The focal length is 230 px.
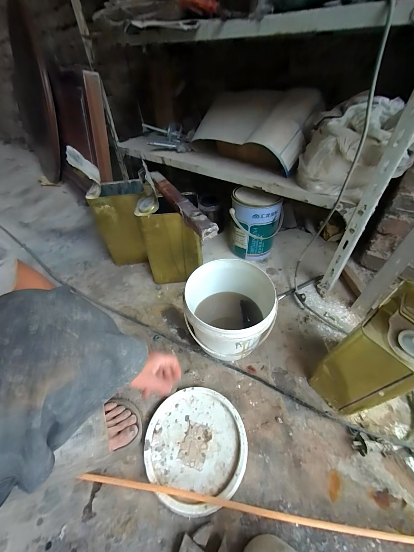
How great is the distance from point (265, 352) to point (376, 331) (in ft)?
0.943

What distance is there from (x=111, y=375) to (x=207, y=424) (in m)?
0.354

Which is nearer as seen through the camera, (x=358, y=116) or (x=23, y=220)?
(x=358, y=116)

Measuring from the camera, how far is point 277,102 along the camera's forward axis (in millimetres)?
643

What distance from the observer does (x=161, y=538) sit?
37.3 centimetres

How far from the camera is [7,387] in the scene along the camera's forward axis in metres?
0.150

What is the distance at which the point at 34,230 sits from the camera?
3.331 feet

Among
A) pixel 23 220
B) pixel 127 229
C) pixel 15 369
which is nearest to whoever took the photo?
pixel 15 369

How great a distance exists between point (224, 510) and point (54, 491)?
31.4 cm

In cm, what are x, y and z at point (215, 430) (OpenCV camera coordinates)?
(1.8, 32.3, 47.2)

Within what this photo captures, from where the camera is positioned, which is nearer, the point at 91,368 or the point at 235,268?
the point at 91,368

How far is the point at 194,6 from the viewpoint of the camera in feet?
1.921

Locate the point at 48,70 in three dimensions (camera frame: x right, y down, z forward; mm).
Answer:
(-606, -784, 861)

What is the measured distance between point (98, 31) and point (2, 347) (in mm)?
967

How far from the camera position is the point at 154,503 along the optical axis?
1.319 ft

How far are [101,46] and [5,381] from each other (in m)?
1.019

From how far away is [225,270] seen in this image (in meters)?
0.590

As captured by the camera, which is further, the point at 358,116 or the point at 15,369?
the point at 358,116

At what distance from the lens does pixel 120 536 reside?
1.234 feet

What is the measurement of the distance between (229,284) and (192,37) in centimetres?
60.7

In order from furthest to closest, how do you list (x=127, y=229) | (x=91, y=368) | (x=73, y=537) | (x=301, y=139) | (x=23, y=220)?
(x=23, y=220)
(x=127, y=229)
(x=301, y=139)
(x=73, y=537)
(x=91, y=368)

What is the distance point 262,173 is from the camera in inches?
26.54

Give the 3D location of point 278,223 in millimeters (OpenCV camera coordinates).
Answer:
(233, -170, 732)
